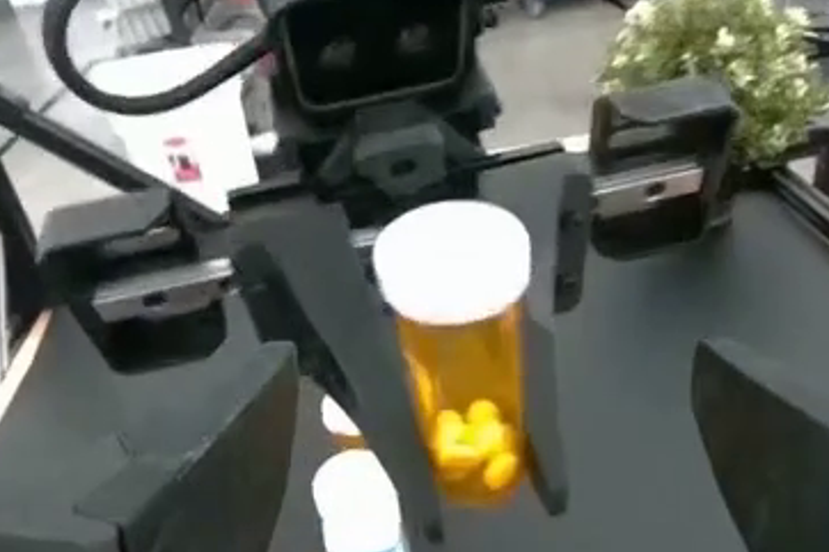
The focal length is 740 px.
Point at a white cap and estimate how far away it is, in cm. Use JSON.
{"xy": [452, 250], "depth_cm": 12.5}
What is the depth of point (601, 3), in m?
4.478
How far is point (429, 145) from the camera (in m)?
0.180
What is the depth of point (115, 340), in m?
0.201
